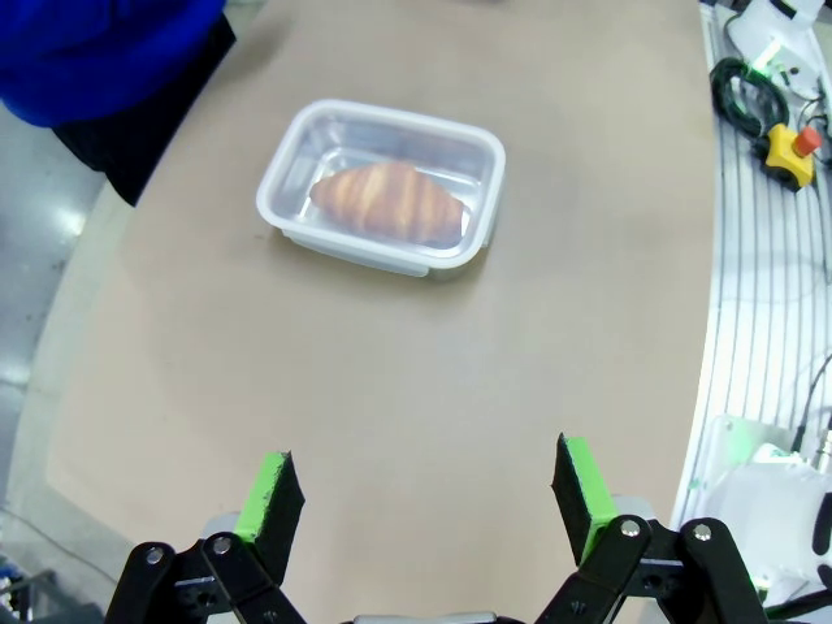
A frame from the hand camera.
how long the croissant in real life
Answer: 13.6 centimetres
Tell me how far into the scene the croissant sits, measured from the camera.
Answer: 39.1 centimetres
